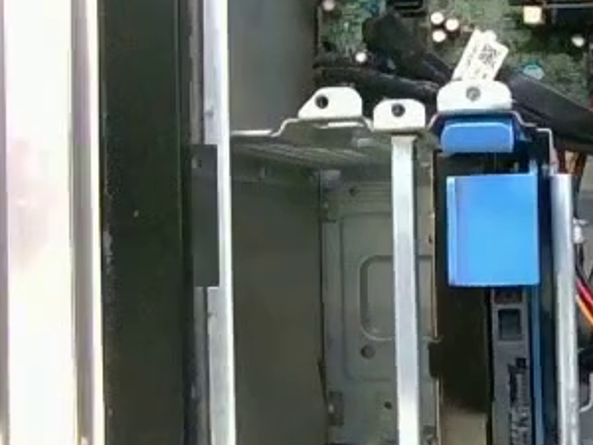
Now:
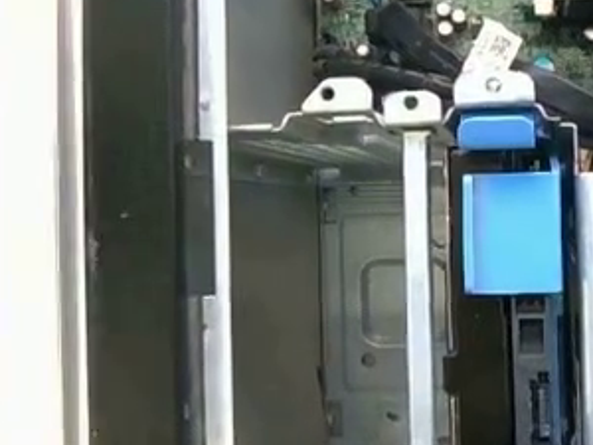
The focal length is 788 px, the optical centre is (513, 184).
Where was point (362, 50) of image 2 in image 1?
[361, 57]
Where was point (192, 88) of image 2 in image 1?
[198, 96]
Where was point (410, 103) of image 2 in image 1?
[397, 111]
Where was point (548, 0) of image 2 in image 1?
[537, 9]
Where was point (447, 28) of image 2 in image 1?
[441, 36]
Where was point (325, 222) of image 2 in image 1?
[326, 220]
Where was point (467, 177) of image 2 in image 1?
[450, 179]
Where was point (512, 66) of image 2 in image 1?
[499, 73]
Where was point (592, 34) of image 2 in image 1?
[578, 41]
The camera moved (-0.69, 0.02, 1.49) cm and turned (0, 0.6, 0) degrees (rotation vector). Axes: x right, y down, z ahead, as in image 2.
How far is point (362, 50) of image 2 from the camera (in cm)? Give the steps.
Same point in image 1: (361, 57)
Lens distortion: small
Corrected for the turn = (361, 57) rotated by (0, -0.6, 0) degrees = (352, 57)
Parallax in x = 352 − 362 = -10 px
Pixels from centre = 352 − 513 = -161 px
Depth = (focal length × move right − pixels from centre × move ahead) ÷ parallax = (788 × (-0.69) − (-161) × 1.49) ÷ (-10) = (-543.72 − (-239.89)) ÷ (-10) = -303.83 ÷ (-10) = 30.4 cm
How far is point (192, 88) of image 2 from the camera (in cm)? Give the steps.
Same point in image 1: (198, 96)
Lens distortion: small
Corrected for the turn = (198, 96) rotated by (0, -0.6, 0) degrees = (188, 96)
Parallax in y = 96 − 88 = 8 px, too small to triangulate
Depth ≈ 16.1 cm
